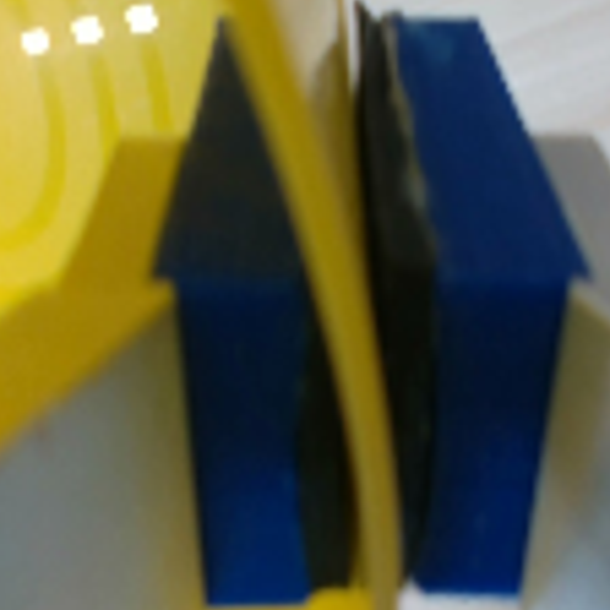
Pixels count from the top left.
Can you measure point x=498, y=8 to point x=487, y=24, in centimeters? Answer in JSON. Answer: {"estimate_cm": 0.6}
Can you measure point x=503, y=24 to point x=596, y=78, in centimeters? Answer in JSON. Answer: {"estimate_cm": 4.3}
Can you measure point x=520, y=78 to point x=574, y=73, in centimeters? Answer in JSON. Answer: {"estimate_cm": 2.1}
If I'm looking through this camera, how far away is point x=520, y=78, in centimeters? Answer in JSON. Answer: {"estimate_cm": 26.5}
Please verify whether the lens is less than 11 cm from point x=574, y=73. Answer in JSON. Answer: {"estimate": false}
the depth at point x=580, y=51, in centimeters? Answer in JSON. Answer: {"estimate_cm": 26.1}
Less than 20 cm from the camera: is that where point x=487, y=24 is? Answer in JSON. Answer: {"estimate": false}
